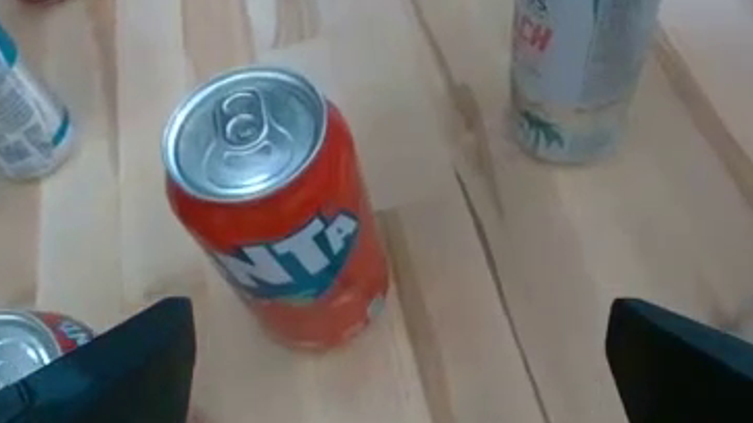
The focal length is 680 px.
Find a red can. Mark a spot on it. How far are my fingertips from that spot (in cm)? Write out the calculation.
Where the fingertips would meet: pixel (419, 332), depth ≈ 10.9 cm
Red can: pixel (264, 181), depth ≈ 20.4 cm
Ahead = object depth - fingertip depth = 20.4 - 10.9 = 9.5 cm
Right of the fingertips ≈ -3.8 cm
Down from the fingertips ≈ -3.0 cm
Straight-line distance = sqrt(ahead^2 + right^2 + down^2) = sqrt(9.5^2 + (-3.8)^2 + (-3.0)^2) = 10.7 cm
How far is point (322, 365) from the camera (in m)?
0.298
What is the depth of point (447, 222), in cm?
32.4
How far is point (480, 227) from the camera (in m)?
0.320
